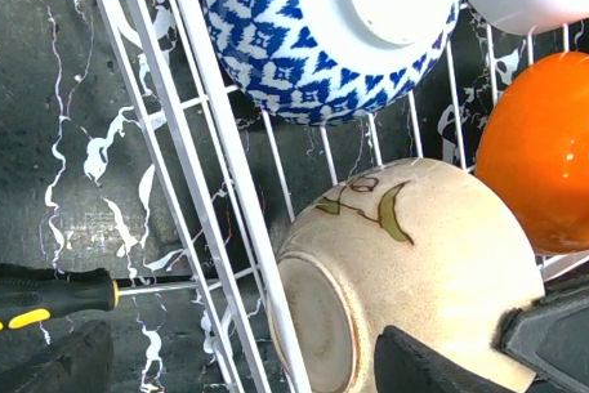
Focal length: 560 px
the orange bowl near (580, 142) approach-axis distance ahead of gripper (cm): 14
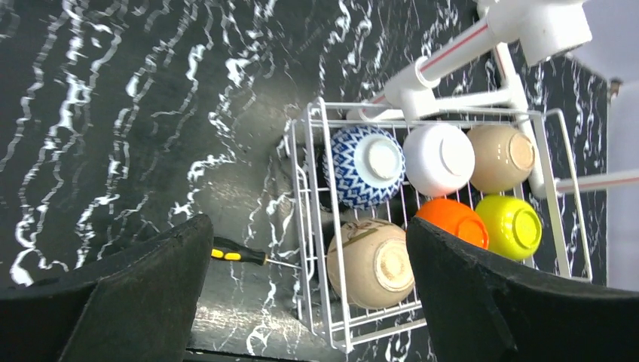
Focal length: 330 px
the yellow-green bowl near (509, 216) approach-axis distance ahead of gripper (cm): 19
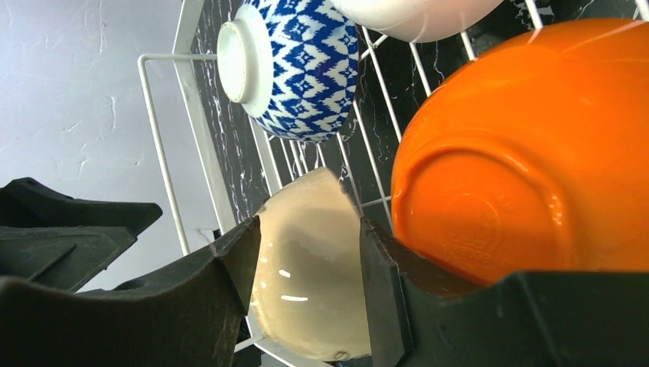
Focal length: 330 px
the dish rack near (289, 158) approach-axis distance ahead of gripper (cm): 19
